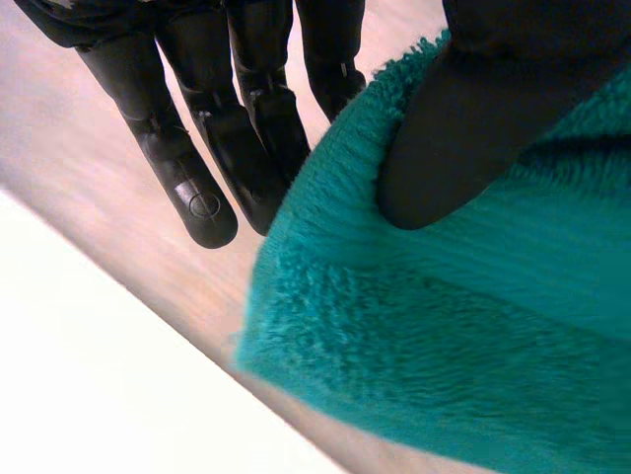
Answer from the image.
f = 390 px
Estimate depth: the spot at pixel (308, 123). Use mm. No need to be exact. The camera depth at the spot at pixel (308, 123) is 554 millimetres.
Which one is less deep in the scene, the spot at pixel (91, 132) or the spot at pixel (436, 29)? When the spot at pixel (91, 132) and the spot at pixel (436, 29) are compared by distance to the camera, the closer is the spot at pixel (436, 29).
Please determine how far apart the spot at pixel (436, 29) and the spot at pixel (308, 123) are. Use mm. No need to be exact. The spot at pixel (436, 29) and the spot at pixel (308, 123) are 210 millimetres apart.
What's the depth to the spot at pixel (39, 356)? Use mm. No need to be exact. The camera depth at the spot at pixel (39, 356) is 614 millimetres.
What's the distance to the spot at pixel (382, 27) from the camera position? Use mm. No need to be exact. The spot at pixel (382, 27) sits 530 millimetres from the camera.
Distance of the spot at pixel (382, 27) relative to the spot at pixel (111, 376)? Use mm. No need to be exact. The estimated distance from the spot at pixel (382, 27) to the spot at pixel (111, 376) is 642 millimetres.
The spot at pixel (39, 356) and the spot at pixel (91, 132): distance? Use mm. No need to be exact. distance from the spot at pixel (39, 356) to the spot at pixel (91, 132) is roughly 382 millimetres
